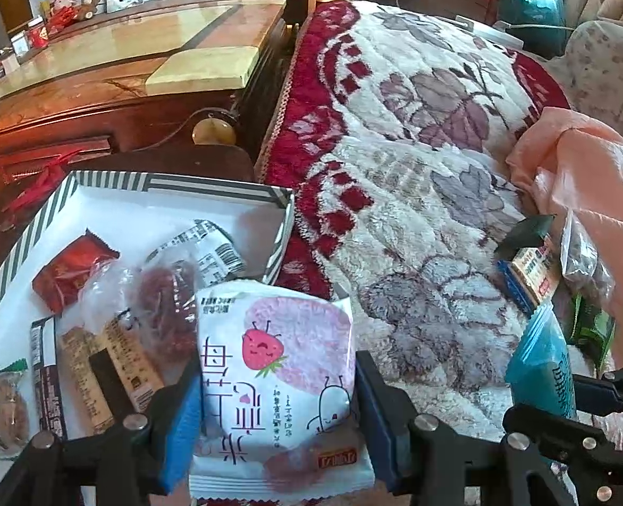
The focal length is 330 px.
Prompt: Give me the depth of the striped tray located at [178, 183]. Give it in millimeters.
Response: 244mm.

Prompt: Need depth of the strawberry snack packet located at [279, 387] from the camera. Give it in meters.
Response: 0.096m.

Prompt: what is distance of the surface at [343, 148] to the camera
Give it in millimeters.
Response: 352mm.

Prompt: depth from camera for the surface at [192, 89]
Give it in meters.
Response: 0.439m.

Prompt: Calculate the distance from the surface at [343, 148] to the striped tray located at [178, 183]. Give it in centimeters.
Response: 18.9cm.

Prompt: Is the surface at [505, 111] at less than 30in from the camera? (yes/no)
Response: Yes.

